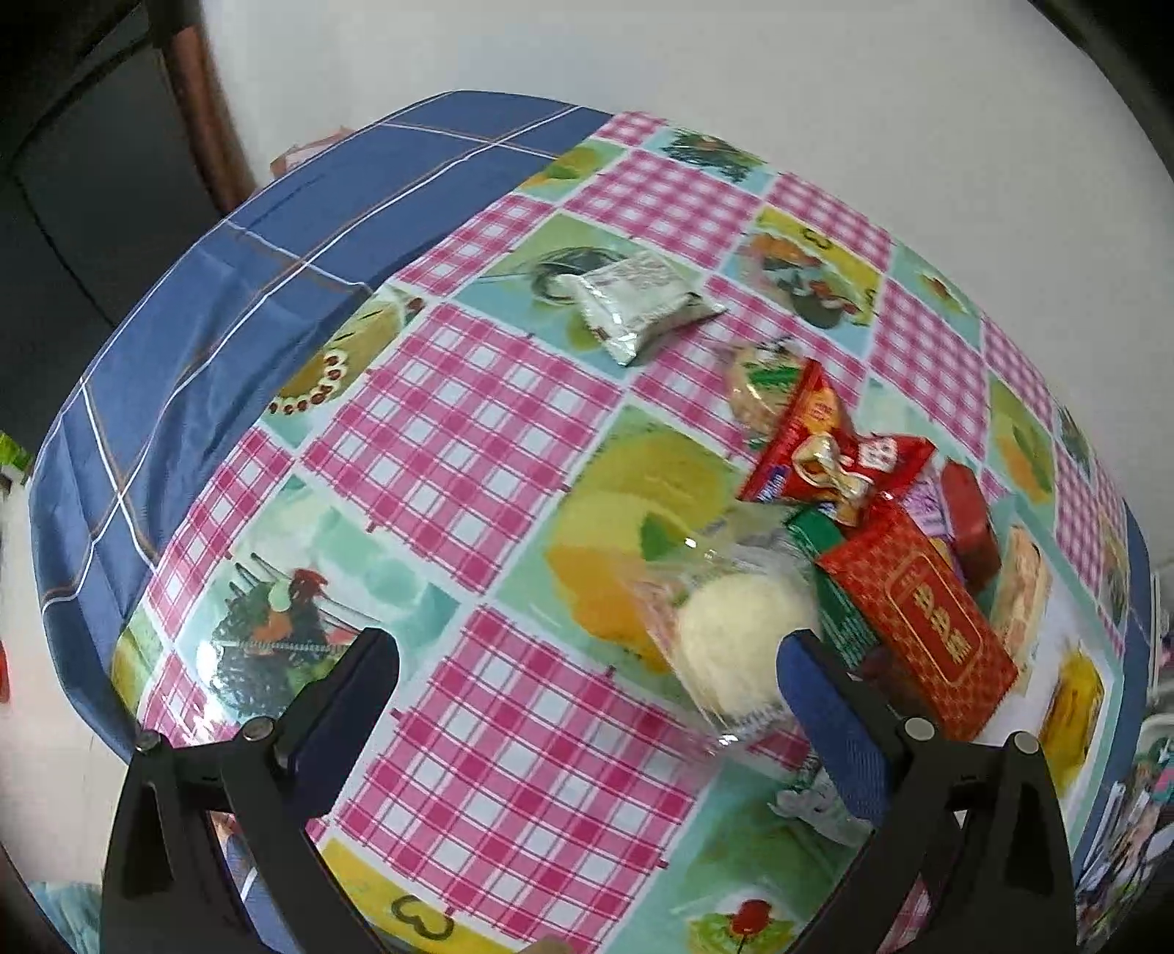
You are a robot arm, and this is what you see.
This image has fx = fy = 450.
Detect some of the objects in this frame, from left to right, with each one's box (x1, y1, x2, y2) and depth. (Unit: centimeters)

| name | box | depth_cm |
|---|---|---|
| small clear snack packet | [558, 251, 725, 365] | 22.7 |
| beige wrapped snack | [672, 572, 818, 720] | 14.5 |
| beige wrapped snack | [726, 339, 805, 446] | 21.5 |
| red snack packet | [738, 360, 935, 527] | 17.3 |
| green snack packet | [787, 508, 880, 669] | 16.6 |
| red snack packet | [817, 505, 1018, 741] | 16.0 |
| purple snack packet | [900, 465, 962, 578] | 18.2 |

